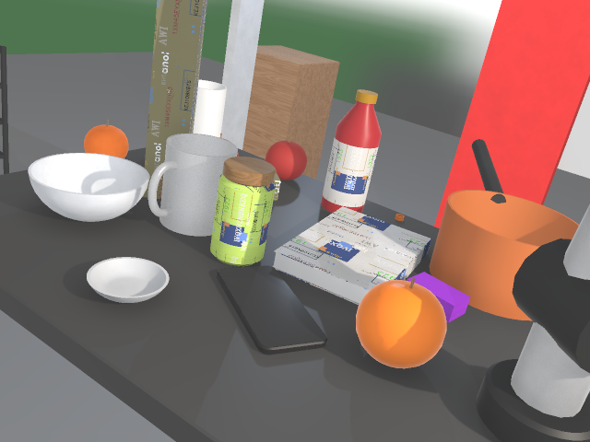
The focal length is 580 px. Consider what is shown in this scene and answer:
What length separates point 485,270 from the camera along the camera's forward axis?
66.3 cm

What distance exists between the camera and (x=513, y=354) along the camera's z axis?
1.988 feet

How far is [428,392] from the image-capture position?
525 mm

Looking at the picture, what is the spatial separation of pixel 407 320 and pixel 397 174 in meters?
3.46

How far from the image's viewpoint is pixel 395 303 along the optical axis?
517mm

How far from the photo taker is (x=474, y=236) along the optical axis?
664 mm

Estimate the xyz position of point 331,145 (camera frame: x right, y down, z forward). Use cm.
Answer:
(26.5, -54.7, 424.7)

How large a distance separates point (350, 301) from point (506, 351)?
17.0 centimetres

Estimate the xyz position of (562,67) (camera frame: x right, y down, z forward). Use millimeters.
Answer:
(878, -503, 1912)

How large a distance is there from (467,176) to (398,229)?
148.1 centimetres

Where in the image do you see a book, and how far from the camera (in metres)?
[351, 254], 0.702 metres

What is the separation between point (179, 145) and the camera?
2.451 feet

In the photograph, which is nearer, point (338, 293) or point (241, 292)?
point (241, 292)

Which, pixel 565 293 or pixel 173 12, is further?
pixel 173 12

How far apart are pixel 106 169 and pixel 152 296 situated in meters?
0.28

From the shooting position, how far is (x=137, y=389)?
47.1 centimetres

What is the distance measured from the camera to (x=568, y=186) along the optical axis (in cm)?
437.6

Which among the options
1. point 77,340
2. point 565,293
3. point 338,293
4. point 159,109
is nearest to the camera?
point 565,293
